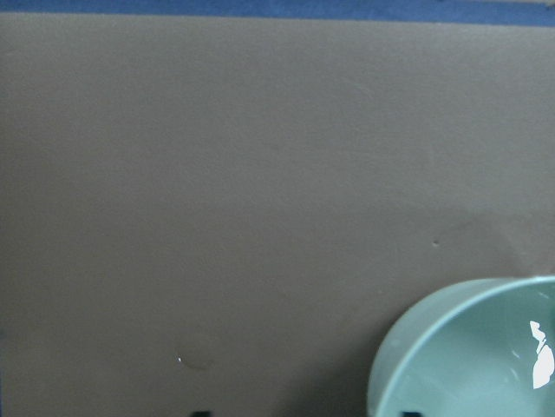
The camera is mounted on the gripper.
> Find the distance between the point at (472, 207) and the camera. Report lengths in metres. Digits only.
0.170
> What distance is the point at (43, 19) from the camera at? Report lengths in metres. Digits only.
0.161
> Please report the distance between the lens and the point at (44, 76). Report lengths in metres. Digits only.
0.163
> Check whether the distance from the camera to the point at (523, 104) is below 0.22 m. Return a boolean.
True
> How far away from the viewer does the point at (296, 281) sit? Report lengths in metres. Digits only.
0.170
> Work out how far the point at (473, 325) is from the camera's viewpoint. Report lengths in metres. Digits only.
0.165
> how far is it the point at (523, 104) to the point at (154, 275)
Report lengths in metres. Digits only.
0.170
